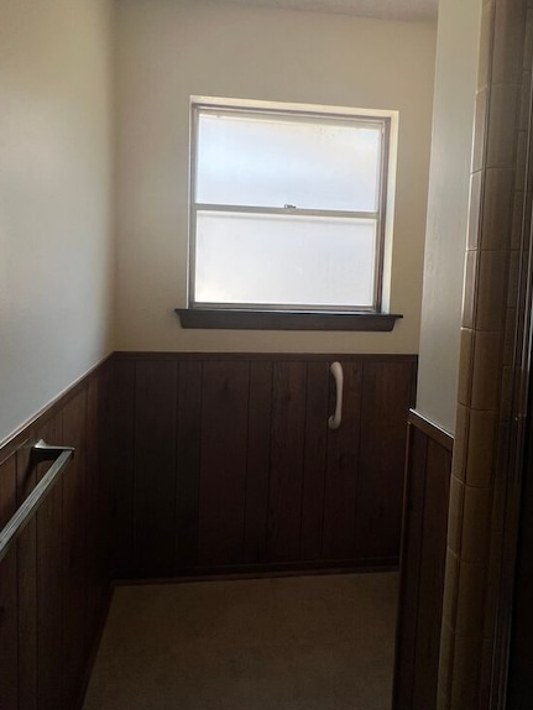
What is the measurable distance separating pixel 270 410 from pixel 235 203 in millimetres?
978

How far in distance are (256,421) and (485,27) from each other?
65.7 inches

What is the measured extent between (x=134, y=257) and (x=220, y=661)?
160 cm

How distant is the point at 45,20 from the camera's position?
37.1 inches

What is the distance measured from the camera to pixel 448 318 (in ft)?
3.47

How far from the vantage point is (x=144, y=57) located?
5.81 ft

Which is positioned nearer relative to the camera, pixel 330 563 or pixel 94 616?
pixel 94 616

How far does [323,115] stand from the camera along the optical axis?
6.52 ft

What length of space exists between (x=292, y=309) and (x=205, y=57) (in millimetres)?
1194

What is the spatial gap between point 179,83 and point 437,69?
1.22 m

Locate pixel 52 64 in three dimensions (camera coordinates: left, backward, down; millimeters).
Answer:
(533, -1006, -723)

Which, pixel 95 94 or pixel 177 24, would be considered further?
pixel 177 24

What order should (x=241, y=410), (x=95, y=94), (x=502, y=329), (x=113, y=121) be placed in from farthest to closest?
(x=241, y=410) > (x=113, y=121) > (x=95, y=94) > (x=502, y=329)

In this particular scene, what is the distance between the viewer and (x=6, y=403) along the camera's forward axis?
34.6 inches

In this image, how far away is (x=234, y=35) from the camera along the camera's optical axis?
1.81m

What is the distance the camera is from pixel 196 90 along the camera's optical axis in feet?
6.02

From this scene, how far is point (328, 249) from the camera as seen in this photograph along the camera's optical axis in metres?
2.13

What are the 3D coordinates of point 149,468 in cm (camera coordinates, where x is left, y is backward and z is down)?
(54, -207, 50)

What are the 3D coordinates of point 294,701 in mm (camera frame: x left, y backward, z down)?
(-87, -1634, 1133)

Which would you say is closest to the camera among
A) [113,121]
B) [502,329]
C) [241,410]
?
[502,329]

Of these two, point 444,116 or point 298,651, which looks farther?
point 298,651

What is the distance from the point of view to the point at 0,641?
36.1 inches

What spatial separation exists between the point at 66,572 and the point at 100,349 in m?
0.74
